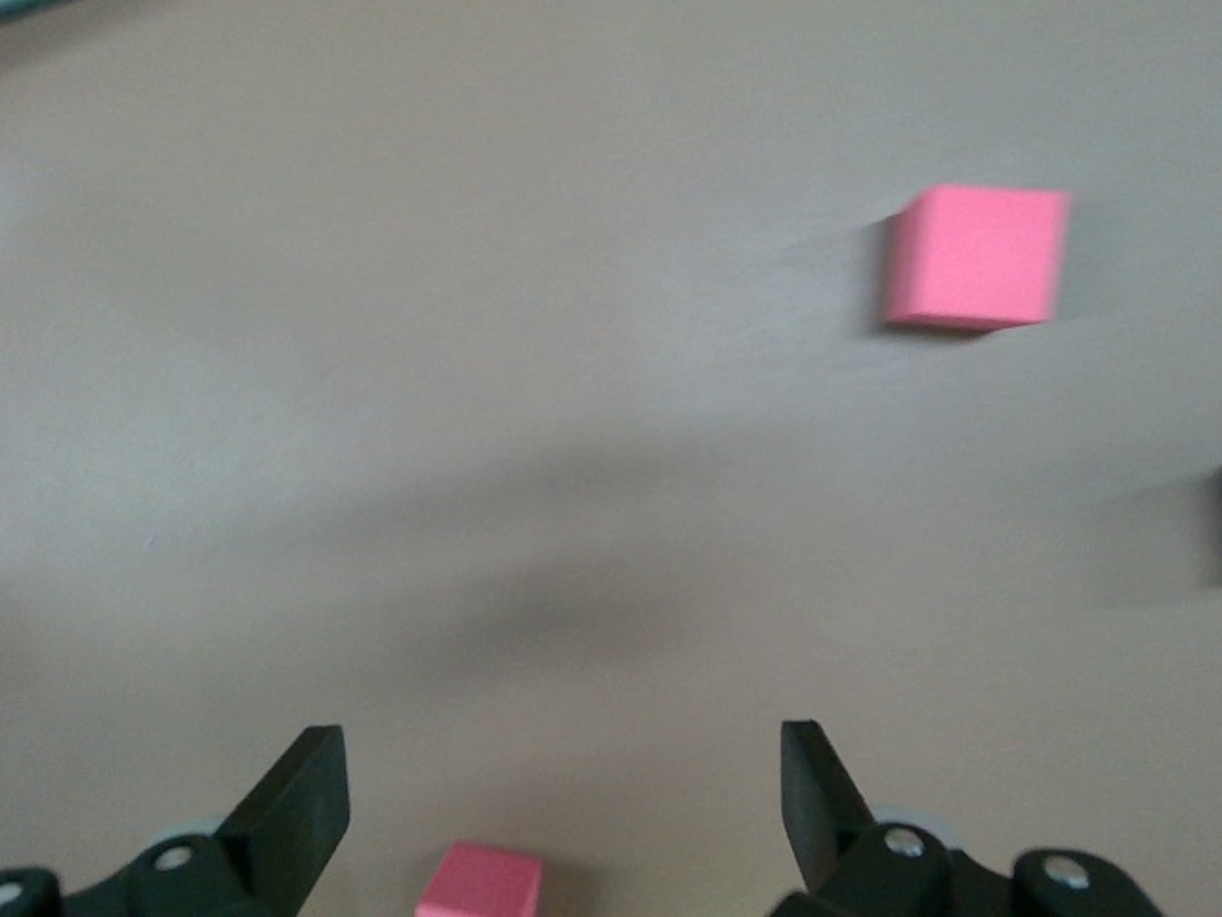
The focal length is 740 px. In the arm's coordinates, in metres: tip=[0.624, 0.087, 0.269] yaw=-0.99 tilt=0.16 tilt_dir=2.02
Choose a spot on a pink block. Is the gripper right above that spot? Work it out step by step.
Pink block: pixel (978, 249)
Where the gripper would land: (664, 519)
Gap right in the image ~ 0.150 m
Gap up in the image ~ 0.138 m
Image right, in the arm's axes = (cos(yaw), sin(yaw)) = (cos(-0.99), sin(-0.99)) = (0.549, -0.836)
Image up, in the arm's axes = (-sin(yaw), cos(yaw)) = (0.836, 0.549)
Move = gap right * image right + gap up * image up = 0.150 * (0.549, -0.836) + 0.138 * (0.836, 0.549) = (0.198, -0.050) m
New position = tip + move = (0.624, 0.087) + (0.198, -0.050) = (0.822, 0.037) m
Distance to move = sqrt(0.198**2 + (-0.050)**2) = 0.204 m
Lined up (within 0.02 m)? 0.204 >= 0.02, so no
